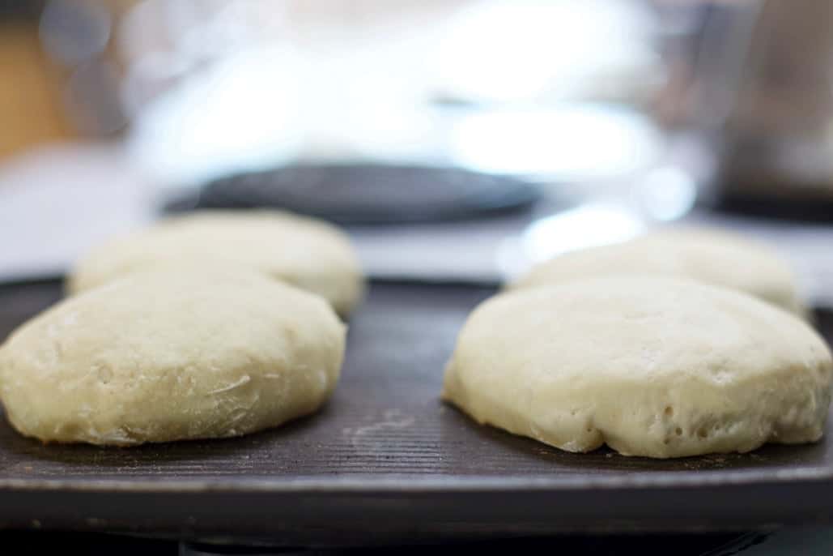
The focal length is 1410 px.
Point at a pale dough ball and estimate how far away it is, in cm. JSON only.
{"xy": [682, 262], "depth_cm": 45.1}
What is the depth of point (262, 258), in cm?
46.4
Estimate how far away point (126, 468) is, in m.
0.360
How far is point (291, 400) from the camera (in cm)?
38.8
